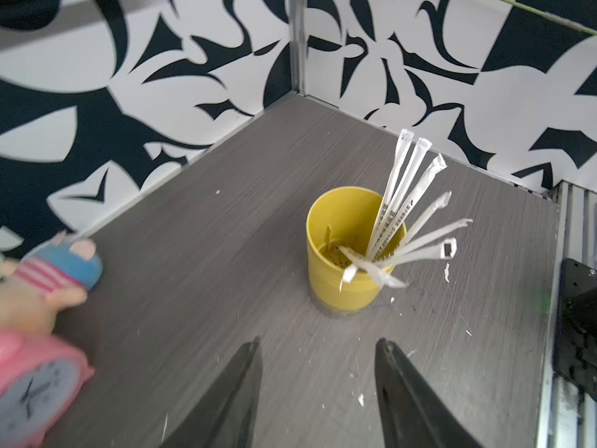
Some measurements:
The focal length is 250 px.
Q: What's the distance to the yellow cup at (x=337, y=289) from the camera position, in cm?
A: 29.3
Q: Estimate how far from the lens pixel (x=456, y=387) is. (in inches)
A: 12.8
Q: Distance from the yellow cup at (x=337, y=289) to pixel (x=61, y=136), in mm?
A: 478
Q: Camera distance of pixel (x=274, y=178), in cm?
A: 55.4
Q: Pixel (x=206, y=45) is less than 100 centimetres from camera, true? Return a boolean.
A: True
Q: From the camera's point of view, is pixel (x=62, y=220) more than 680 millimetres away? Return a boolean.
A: False
